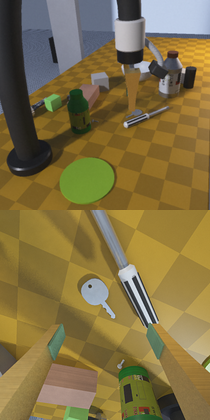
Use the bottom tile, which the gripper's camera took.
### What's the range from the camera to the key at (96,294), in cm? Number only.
11.9

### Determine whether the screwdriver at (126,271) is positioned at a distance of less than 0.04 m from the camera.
no

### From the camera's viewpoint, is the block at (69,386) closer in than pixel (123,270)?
no

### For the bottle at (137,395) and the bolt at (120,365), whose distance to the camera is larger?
bolt

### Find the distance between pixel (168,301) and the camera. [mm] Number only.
125

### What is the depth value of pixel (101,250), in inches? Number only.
4.0

